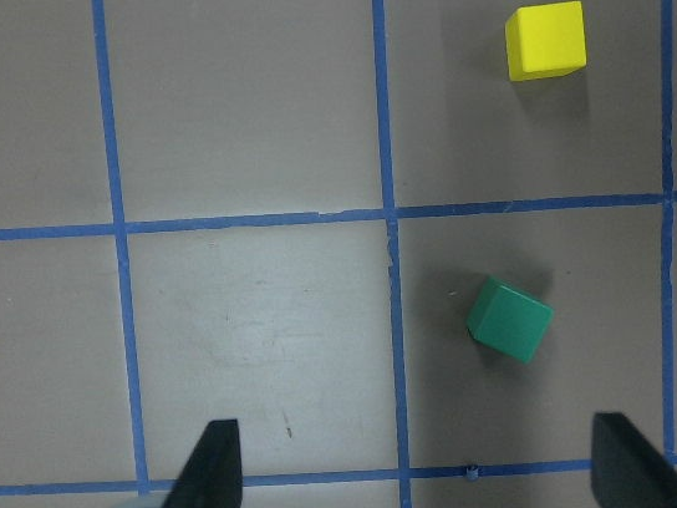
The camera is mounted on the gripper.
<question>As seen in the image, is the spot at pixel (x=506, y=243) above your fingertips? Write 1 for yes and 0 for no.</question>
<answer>1</answer>
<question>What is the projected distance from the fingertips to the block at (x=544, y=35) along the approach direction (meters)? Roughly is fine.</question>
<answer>0.30 m</answer>
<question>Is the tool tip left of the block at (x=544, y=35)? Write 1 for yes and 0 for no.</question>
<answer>1</answer>
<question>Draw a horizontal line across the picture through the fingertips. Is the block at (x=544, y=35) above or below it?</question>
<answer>above</answer>
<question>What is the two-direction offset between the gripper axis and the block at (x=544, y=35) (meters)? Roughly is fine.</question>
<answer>0.12 m right, then 0.17 m up</answer>
